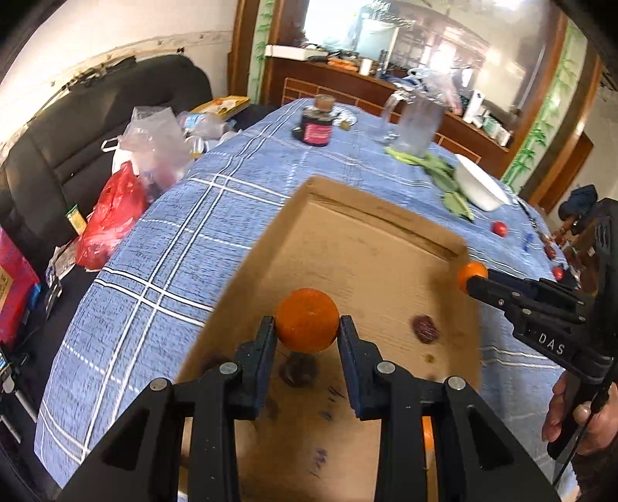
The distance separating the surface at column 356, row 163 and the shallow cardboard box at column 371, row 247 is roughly 0.18 m.
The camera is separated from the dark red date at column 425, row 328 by 0.19 m.
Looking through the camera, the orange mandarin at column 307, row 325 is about 0.10 m away.
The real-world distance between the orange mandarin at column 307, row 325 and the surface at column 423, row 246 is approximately 0.21 m.
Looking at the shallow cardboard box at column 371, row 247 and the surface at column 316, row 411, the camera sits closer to the surface at column 316, row 411.
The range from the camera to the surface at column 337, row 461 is 0.12 m.
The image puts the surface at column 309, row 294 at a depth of 0.12 m.
